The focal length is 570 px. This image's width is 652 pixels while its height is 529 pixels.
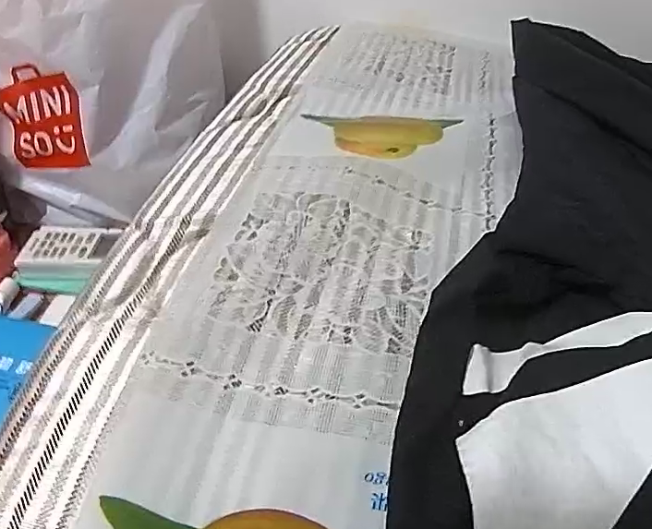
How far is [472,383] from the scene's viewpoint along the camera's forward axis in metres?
0.16

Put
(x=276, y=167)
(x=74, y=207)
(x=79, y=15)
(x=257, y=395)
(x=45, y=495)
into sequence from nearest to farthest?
1. (x=45, y=495)
2. (x=257, y=395)
3. (x=276, y=167)
4. (x=79, y=15)
5. (x=74, y=207)

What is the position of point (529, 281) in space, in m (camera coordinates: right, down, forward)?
(0.072, 0.004, 0.193)

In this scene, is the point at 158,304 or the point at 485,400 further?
the point at 158,304

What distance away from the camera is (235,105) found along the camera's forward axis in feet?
1.10

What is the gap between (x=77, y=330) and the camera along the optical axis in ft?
0.63

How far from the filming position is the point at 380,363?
0.596 ft

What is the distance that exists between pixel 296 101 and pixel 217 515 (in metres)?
0.25

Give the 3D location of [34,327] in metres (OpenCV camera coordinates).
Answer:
(-0.196, 0.031, 0.347)

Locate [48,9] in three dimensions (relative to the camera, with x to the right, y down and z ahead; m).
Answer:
(-0.207, -0.209, 0.367)

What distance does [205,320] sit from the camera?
193mm

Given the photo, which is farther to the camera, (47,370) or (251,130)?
(251,130)

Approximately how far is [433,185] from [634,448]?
15.9cm

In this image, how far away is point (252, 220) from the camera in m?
0.24

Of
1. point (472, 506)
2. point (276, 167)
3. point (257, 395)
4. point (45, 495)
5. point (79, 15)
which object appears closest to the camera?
point (472, 506)

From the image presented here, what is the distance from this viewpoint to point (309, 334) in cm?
19.0

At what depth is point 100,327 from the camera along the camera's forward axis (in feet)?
0.63

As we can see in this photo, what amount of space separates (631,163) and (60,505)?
1.067 ft

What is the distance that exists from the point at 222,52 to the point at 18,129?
19.9 centimetres

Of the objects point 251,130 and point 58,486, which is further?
point 251,130

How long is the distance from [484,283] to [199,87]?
0.37 m

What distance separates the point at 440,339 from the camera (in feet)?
0.53

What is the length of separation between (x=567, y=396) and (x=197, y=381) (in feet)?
0.38
